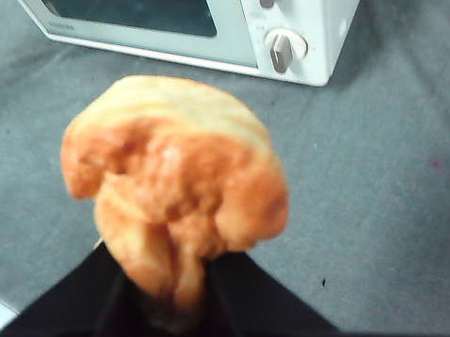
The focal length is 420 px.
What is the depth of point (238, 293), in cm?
7.6
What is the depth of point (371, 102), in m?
0.389
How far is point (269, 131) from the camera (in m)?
0.408
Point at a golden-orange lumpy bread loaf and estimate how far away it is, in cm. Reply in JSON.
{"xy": [176, 177], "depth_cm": 7.9}
